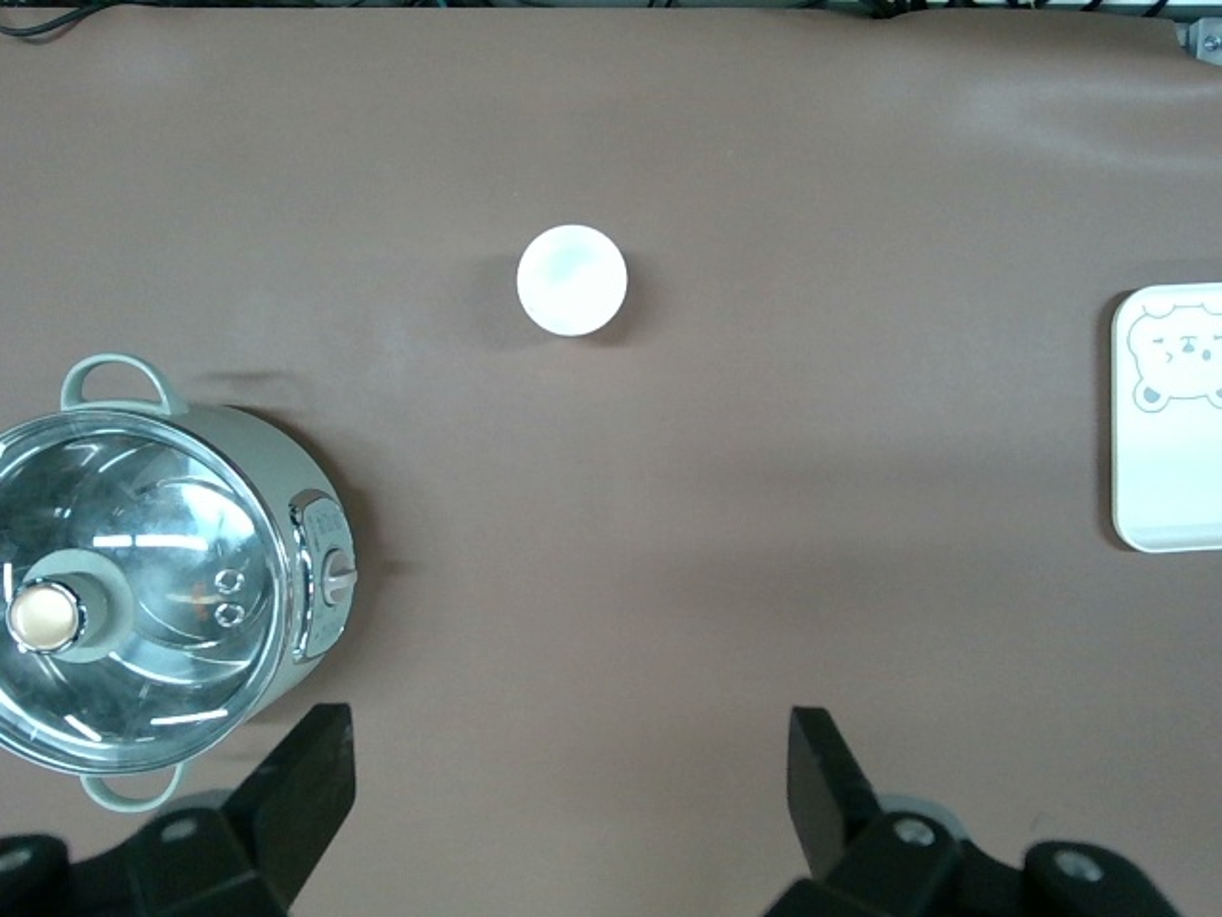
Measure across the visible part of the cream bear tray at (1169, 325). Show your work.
True span: about 21.9 cm
Edge pixels: (1167, 287), (1167, 551)
Span in pixels = 551 - 287 = 264 px
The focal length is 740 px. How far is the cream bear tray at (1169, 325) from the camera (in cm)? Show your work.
Distance from the camera = focal length * true span / span in pixels = 740 * 21.9 / 264 = 61.4 cm
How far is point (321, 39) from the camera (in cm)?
58.6
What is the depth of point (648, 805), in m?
0.628
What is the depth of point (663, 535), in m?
0.615
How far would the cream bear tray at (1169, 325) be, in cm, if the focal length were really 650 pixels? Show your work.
Distance from the camera = focal length * true span / span in pixels = 650 * 21.9 / 264 = 53.9 cm
